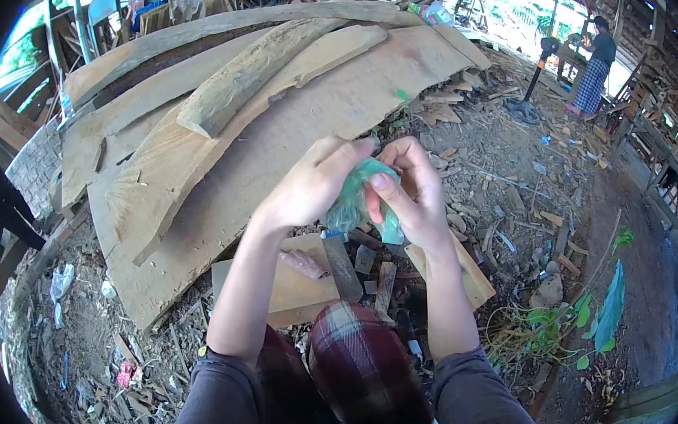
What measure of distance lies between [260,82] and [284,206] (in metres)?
0.953

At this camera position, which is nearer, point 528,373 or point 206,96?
point 528,373

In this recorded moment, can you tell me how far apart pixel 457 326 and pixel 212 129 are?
0.923 metres

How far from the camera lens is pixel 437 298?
0.963 feet

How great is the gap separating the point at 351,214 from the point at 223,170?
2.430 ft

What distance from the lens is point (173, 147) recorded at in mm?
784

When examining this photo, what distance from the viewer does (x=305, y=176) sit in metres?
0.190

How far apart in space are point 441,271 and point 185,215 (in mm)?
842

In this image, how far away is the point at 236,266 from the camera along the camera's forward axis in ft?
0.746

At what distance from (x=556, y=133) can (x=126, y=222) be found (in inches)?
120.18

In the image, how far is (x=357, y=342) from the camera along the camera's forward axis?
12.00 inches

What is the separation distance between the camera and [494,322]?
0.701m

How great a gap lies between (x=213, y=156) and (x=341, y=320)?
751 millimetres

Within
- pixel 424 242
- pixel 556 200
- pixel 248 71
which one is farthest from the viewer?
pixel 556 200

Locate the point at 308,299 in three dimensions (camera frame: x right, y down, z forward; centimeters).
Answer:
(-7.6, 21.5, 59.2)

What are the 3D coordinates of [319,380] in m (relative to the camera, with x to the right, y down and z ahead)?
(-0.033, 0.259, 0.323)

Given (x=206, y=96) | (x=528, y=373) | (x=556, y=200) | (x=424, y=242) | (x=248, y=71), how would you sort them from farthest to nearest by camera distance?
(x=556, y=200)
(x=248, y=71)
(x=206, y=96)
(x=528, y=373)
(x=424, y=242)

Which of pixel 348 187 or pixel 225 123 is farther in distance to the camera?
pixel 225 123

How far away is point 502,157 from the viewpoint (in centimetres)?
128.1

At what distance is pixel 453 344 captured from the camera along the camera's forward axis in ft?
0.978

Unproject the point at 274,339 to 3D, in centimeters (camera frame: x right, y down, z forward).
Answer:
(-11.2, 21.6, 37.9)

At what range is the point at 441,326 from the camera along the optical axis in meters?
0.302

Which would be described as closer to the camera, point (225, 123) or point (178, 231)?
point (178, 231)
